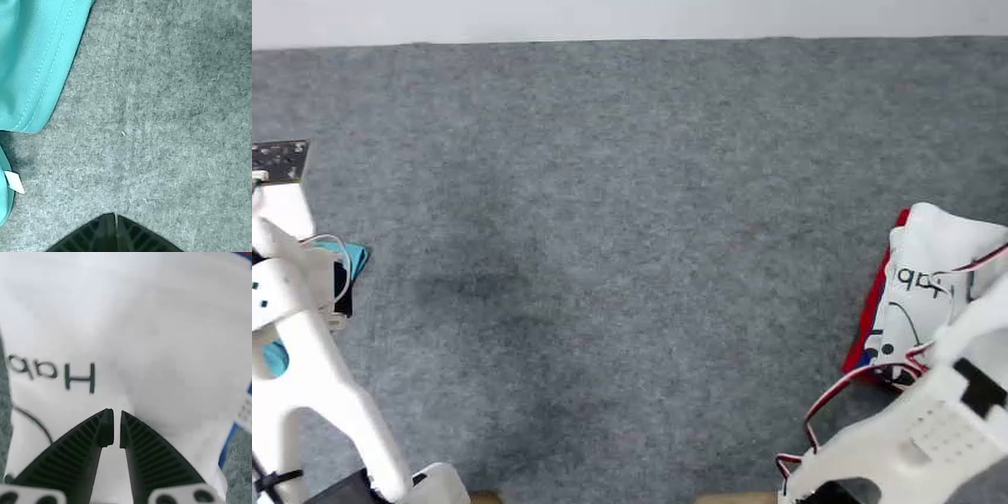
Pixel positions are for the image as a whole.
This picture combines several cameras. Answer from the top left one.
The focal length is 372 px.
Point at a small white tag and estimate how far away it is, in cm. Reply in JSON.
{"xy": [16, 182], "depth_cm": 22.5}
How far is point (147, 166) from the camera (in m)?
0.229
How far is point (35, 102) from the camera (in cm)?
21.7
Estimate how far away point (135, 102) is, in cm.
22.1
